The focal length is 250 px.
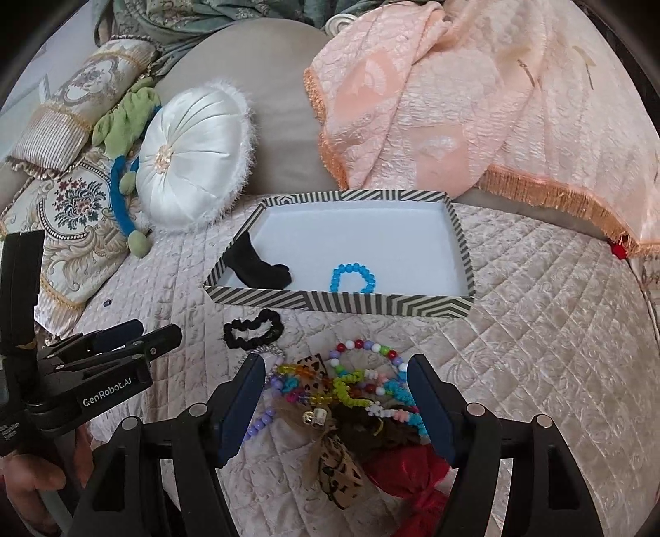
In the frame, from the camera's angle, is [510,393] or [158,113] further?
[158,113]

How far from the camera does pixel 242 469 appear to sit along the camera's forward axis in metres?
0.177

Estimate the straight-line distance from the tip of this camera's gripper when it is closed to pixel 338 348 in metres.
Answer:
0.122

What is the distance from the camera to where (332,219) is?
411 millimetres

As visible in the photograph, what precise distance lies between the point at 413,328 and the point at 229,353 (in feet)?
0.673

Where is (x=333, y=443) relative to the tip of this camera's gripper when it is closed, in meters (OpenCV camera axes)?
(0.000, 0.059, 0.014)

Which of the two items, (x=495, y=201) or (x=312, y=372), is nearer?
(x=312, y=372)

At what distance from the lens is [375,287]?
0.979ft

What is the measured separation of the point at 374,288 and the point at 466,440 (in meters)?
0.242

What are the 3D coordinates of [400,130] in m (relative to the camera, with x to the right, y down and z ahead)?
(0.119, -0.284, 0.369)

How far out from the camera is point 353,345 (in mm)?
251

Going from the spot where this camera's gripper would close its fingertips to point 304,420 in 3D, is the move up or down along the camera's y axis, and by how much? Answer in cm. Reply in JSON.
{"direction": "down", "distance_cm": 6.6}

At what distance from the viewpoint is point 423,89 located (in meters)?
0.307

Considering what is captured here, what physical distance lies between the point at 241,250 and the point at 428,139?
348 mm

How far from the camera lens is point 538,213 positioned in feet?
1.124

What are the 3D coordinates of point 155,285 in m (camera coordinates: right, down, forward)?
(-0.331, -0.015, 0.392)

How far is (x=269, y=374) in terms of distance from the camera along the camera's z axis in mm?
245

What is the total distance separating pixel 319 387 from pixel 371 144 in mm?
397

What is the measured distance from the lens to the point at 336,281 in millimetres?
307

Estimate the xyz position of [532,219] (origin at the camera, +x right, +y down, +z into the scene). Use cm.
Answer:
(37.4, -13.7, 35.1)

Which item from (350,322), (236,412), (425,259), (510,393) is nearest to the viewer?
(236,412)

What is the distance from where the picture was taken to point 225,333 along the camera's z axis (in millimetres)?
280

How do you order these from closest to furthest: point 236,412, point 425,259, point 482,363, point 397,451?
1. point 236,412
2. point 397,451
3. point 482,363
4. point 425,259

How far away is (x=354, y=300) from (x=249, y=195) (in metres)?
0.503

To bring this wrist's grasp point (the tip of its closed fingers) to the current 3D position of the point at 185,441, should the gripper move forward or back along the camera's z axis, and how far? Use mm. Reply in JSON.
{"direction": "back", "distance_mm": 73}

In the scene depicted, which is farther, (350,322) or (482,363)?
(350,322)

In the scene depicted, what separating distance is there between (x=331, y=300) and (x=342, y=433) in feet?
0.455
